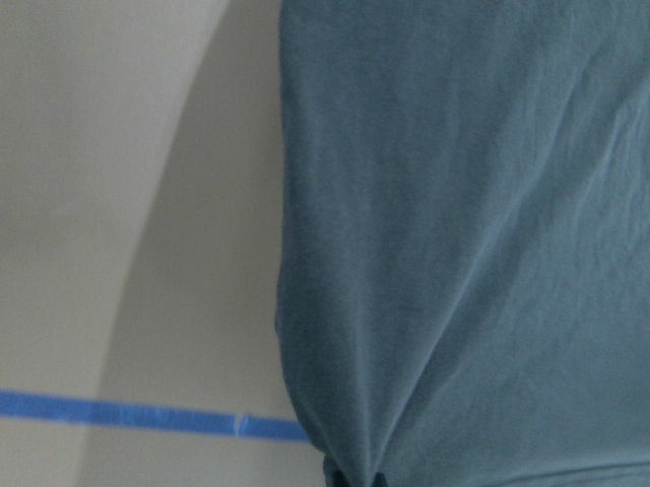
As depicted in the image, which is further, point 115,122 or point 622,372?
point 622,372

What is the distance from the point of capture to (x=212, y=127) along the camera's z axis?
0.202m

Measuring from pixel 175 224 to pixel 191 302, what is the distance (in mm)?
35

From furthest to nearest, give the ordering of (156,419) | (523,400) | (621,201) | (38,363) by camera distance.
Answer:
1. (621,201)
2. (523,400)
3. (156,419)
4. (38,363)

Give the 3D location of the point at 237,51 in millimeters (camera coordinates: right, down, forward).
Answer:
(-38, -83, 202)

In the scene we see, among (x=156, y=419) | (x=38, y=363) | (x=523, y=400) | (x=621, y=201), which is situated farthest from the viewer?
(x=621, y=201)

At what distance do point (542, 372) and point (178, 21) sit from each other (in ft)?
0.811

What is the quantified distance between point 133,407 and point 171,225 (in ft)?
0.257

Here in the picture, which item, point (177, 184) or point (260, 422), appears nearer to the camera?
point (177, 184)

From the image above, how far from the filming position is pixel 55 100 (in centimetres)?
17.6

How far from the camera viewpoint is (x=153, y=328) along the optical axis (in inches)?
7.86

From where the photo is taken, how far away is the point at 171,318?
7.96 inches

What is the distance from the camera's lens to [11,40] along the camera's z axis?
0.552 ft

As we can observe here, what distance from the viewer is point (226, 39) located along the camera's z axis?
0.655 feet

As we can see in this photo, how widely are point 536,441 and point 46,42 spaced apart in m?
0.291

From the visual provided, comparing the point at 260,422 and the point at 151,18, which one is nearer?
the point at 151,18

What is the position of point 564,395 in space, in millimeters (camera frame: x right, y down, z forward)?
(132, 83, 261)

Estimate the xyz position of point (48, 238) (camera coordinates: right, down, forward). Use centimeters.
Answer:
(-10.6, -0.3, 18.0)

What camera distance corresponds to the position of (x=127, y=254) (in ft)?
0.633

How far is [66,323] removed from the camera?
186 millimetres

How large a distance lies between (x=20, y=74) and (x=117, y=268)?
0.079 metres

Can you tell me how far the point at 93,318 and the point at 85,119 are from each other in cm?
7.8

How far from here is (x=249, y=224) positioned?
0.212 meters
